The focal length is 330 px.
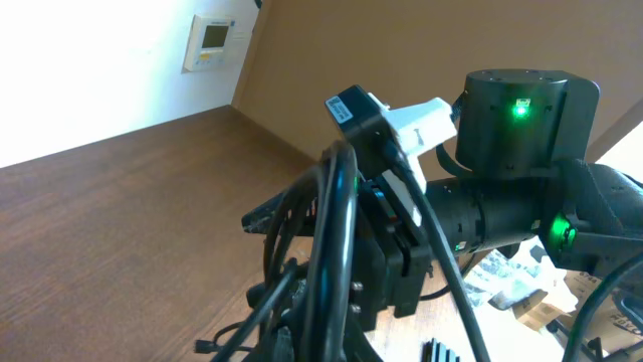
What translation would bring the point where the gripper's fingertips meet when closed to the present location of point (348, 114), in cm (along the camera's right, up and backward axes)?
(1.5, 6.9, -7.7)

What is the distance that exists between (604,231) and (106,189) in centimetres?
66.1

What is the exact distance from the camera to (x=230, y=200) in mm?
677

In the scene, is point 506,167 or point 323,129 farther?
point 323,129

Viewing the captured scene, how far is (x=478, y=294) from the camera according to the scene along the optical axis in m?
2.04

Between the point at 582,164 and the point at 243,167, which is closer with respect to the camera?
the point at 582,164

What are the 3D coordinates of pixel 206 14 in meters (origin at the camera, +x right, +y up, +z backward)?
(-0.250, 0.360, -0.699)

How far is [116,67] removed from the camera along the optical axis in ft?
1.93

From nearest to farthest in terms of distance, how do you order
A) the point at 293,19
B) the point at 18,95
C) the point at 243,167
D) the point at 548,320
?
the point at 18,95 → the point at 243,167 → the point at 293,19 → the point at 548,320

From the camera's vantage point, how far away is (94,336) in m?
0.39

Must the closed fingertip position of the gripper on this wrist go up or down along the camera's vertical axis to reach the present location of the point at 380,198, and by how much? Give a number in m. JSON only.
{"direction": "up", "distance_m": 0.023}

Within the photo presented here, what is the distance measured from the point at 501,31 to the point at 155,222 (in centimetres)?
78.9

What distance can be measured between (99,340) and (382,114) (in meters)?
0.44

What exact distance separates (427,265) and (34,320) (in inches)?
17.96

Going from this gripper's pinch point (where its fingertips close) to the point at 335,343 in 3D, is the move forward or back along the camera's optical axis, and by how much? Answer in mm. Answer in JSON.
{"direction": "back", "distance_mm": 29}

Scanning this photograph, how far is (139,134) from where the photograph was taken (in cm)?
71.5

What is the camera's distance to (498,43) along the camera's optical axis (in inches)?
27.67

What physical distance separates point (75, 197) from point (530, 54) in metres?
0.91

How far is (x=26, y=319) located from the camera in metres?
0.38

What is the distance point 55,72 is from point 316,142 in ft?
1.98

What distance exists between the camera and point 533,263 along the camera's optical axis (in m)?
1.92

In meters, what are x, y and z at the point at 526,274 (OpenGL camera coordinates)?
(1.240, -0.559, -1.959)

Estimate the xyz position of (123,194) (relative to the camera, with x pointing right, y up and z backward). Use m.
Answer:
(-0.351, -0.023, -0.572)

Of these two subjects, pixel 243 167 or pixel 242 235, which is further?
pixel 243 167

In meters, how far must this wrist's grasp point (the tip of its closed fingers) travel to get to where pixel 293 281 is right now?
0.09

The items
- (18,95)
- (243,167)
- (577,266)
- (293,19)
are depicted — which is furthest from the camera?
(293,19)

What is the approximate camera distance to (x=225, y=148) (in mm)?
816
